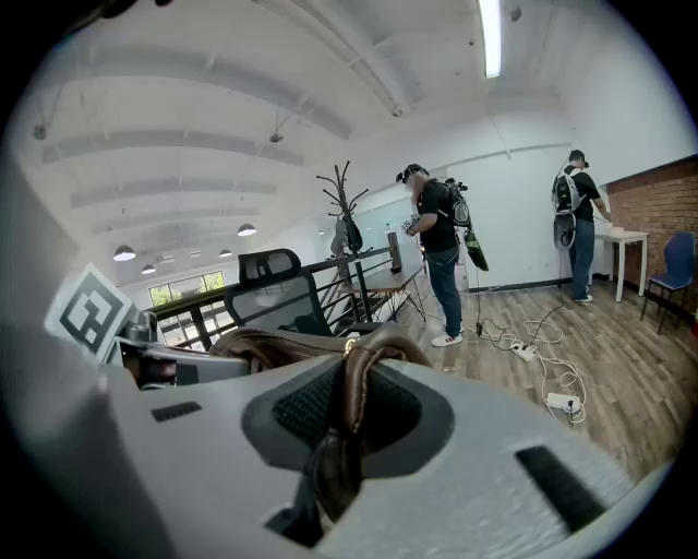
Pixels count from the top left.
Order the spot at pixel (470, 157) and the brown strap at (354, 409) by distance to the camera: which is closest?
The brown strap at (354, 409)
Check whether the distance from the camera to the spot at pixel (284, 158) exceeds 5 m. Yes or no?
No
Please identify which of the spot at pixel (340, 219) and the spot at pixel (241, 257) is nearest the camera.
The spot at pixel (241, 257)
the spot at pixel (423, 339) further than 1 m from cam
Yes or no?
Yes
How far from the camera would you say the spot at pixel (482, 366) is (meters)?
0.98 m
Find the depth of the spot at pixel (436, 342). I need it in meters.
1.44 m
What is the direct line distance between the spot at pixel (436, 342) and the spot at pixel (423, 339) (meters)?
0.20 m
